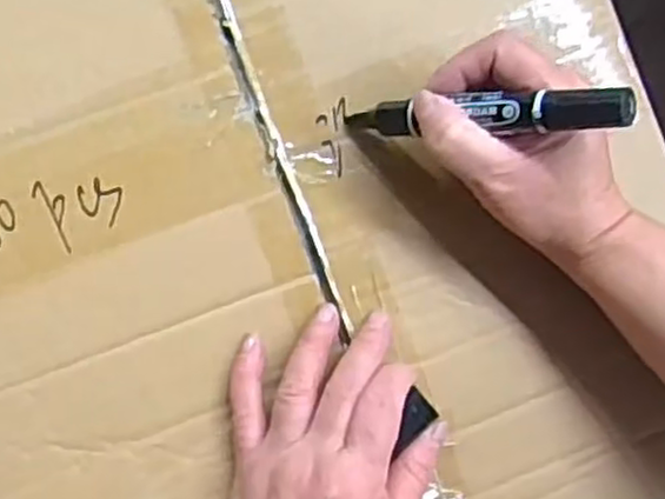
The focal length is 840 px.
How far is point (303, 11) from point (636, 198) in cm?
19.7

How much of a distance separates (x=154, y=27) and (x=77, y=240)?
108mm

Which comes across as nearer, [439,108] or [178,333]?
[439,108]

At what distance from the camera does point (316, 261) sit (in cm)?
40.7

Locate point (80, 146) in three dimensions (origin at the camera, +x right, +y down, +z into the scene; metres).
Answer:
(-0.120, -0.049, 0.399)

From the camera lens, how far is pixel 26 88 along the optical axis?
397 millimetres

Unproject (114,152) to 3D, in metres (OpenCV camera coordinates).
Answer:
(-0.104, -0.046, 0.401)

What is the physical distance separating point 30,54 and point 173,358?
6.27 inches

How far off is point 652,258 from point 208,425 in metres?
0.213

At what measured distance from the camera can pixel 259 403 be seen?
387 mm

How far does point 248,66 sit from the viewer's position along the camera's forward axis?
403 millimetres

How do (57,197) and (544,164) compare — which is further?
(57,197)

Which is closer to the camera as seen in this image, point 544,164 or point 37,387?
point 544,164

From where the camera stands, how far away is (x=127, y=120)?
40.2 centimetres

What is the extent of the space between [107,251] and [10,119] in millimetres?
77

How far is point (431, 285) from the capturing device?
16.08 inches

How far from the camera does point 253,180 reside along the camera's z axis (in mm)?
404

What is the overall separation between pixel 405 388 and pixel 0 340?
0.615 feet

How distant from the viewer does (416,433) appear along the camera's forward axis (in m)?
0.380

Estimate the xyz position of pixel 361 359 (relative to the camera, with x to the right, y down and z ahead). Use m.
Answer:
(0.013, 0.050, 0.384)

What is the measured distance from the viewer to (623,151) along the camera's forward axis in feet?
1.441
